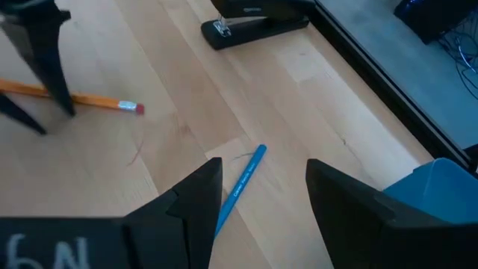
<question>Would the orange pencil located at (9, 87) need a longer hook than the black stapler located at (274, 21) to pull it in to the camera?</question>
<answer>no</answer>
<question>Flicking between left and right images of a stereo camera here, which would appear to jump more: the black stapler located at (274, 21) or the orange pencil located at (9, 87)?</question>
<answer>the orange pencil</answer>
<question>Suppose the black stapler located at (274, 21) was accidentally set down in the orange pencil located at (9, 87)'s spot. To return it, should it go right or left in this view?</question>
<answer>right</answer>
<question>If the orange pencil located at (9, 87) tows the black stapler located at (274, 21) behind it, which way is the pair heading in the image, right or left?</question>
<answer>left</answer>
